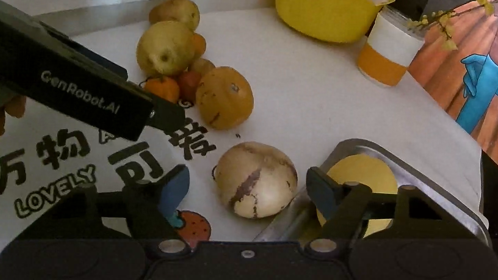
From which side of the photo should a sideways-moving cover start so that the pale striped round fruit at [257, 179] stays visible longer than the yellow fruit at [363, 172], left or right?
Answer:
Right.
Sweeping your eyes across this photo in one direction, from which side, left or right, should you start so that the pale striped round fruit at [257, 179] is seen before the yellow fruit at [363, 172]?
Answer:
Left.
